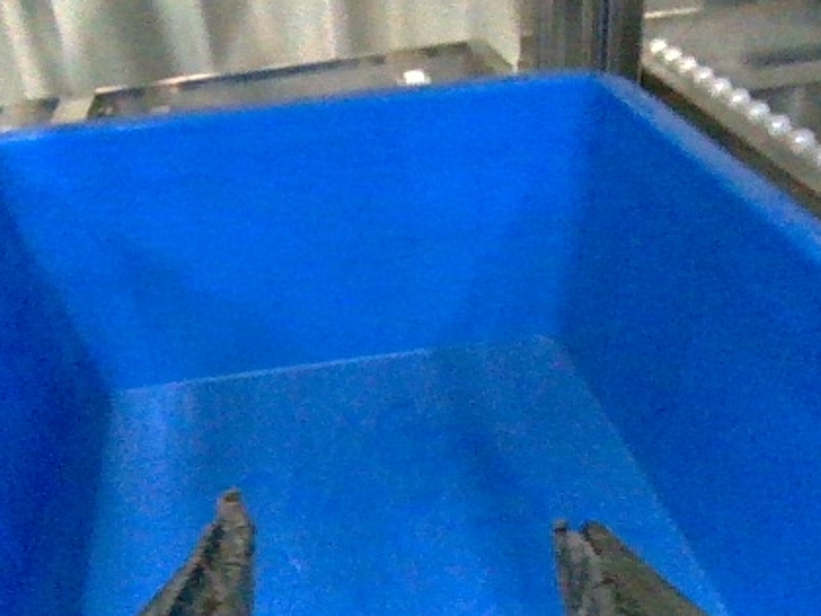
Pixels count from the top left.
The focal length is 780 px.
how much left or right till im lined up with the blue plastic bin @ (63,321)
[centimeters] Number only. Positive means right.

-16.8

How far ahead along the tool axis is the blue plastic bin @ (63,321) from the TCP? [centimeters] Number only.

31.5

